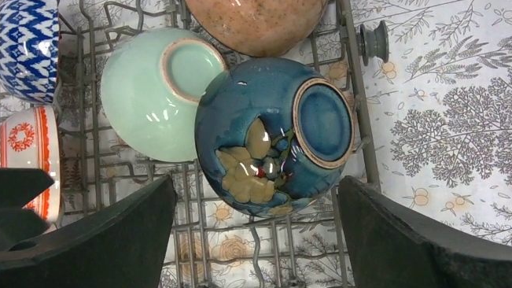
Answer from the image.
Say right or left: where are the gripper jaws relative to the dark blue bowl @ (274,114) in the photo?
Options: left | right
Answer: left
Ignoring horizontal offset, is the dark blue bowl @ (274,114) down or up from the glossy pale green bowl @ (162,68) in the frame?
Options: up | down
Answer: down
Seen in this image, does the glossy pale green bowl @ (162,68) lie left or right of the gripper?
Options: left | right
Answer: left
After the gripper moves 7 cm in its pointing direction, are the fingertips beyond the point level with the glossy pale green bowl @ (162,68)?
Options: No | Yes
Answer: No
Along the gripper's pointing axis, does a displacement of 3.5 cm leave the fingertips short of the plane level with the dark blue bowl @ (274,114)?
Options: Yes | No
Answer: Yes
